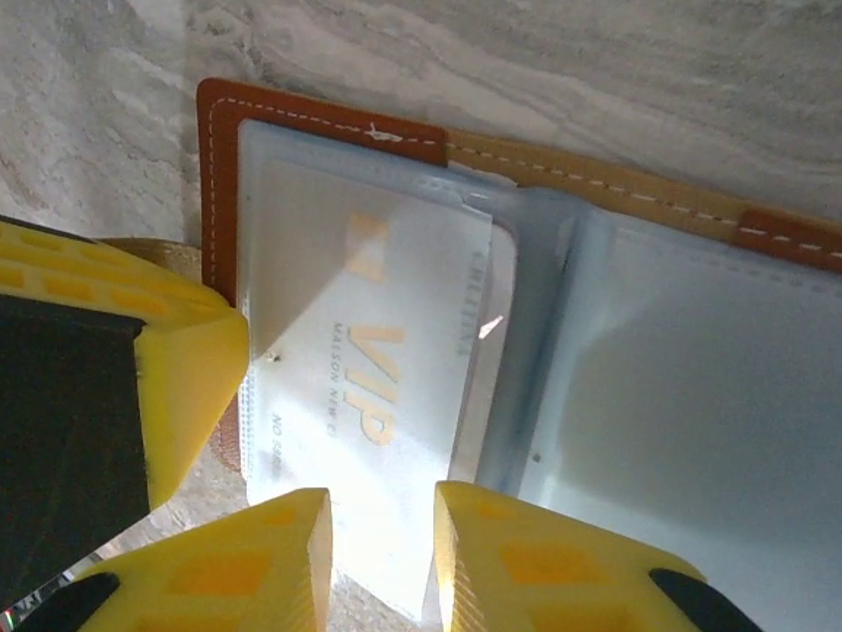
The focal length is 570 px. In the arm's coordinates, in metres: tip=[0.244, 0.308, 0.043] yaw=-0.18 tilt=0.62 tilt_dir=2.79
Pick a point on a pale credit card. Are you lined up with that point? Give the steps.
Pale credit card: at (348, 340)
Going straight down, the gripper lands at: (432, 461)
Gap right in the image ≈ -0.019 m
Gap up in the image ≈ 0.020 m
Image right, in the arm's axes = (cos(yaw), sin(yaw)) = (cos(-0.18), sin(-0.18)) = (0.984, -0.179)
Image up, in the arm's axes = (-sin(yaw), cos(yaw)) = (0.179, 0.984)
Move = gap right × image right + gap up × image up = -0.019 × (0.984, -0.179) + 0.020 × (0.179, 0.984) = (-0.015, 0.023) m
New position = tip + move = (0.244, 0.308) + (-0.015, 0.023) = (0.229, 0.331) m
Distance to move = √((-0.015)² + 0.023²) = 0.027 m
Lined up (within 0.02 m)? 0.027 ≥ 0.02, so no
